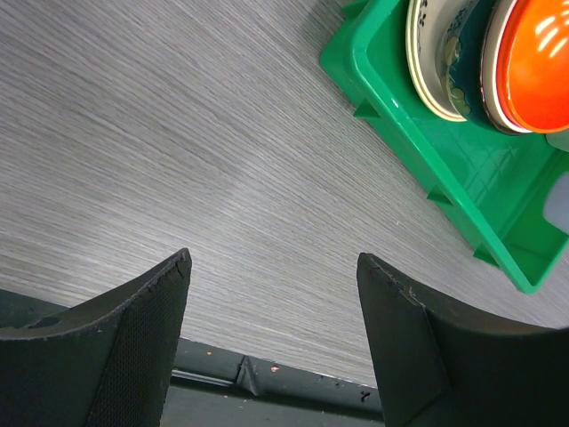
Depth estimate for the cream plate @ x=427, y=62, please.
1: 143 millimeters 2: 273 millimeters
Answer: 2
Assess if point x=319, y=321 is at a larger distance from the camera than the bin @ x=418, y=151.
1: Yes 2: No
Answer: 1
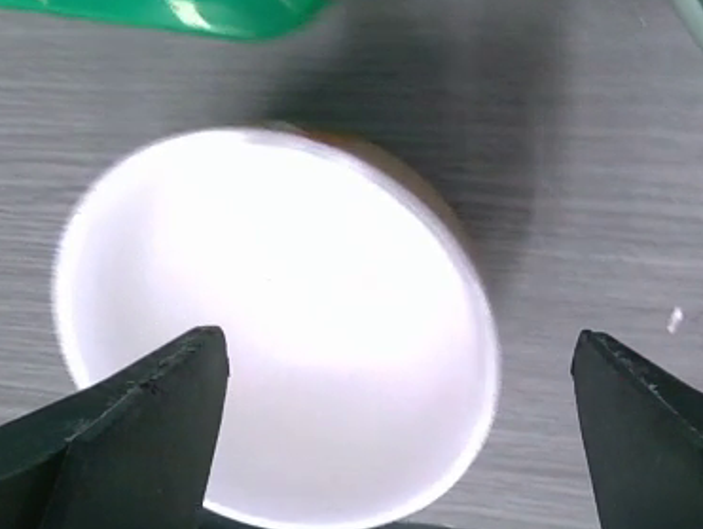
Depth estimate for point x=633, y=135, please.
1: 40 millimeters 2: 198 millimeters 3: 68 millimeters 4: 116 millimeters
Answer: 2
Assess if point x=10, y=357 is at a larger distance from the camera than the white bowl @ x=275, y=317.
1: Yes 2: No
Answer: 1
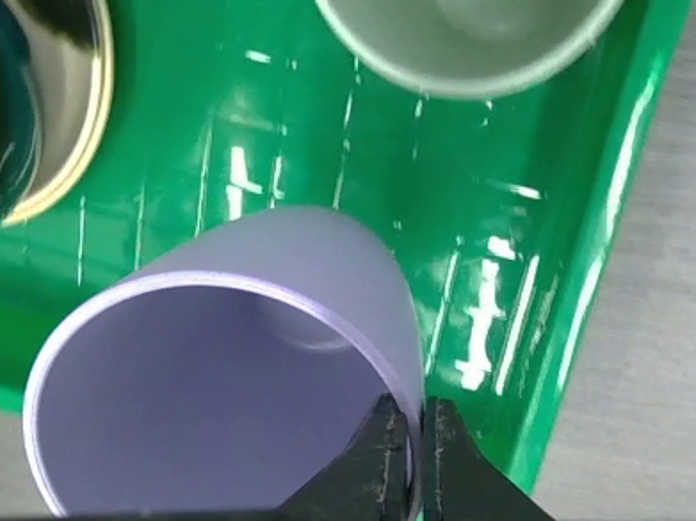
Depth estimate for the lavender cup @ x=218, y=383, please.
1: 192 millimeters 2: 105 millimeters
Answer: 1
Assess if point x=24, y=139 is at a larger distance from the camera than point x=200, y=281.
1: No 2: Yes
Answer: 2
